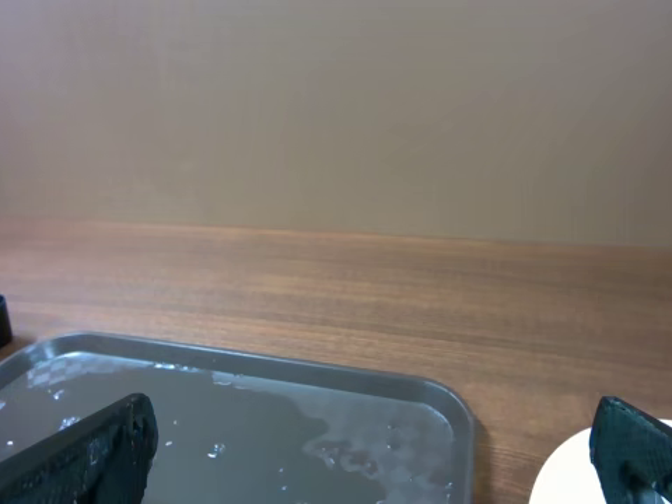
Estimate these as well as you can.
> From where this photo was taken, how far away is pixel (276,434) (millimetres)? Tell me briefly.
Maybe 331 millimetres.
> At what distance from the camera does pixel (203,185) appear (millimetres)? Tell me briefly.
About 699 millimetres from the camera.
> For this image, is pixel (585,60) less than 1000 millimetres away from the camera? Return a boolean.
True
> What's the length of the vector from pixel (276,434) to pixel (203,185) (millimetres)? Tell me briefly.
Close to 461 millimetres.
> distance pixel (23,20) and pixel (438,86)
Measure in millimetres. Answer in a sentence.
The distance is about 585 millimetres.
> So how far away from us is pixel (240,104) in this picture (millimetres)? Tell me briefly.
Close to 624 millimetres.
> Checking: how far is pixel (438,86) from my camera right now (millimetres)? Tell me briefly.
Estimated at 539 millimetres.
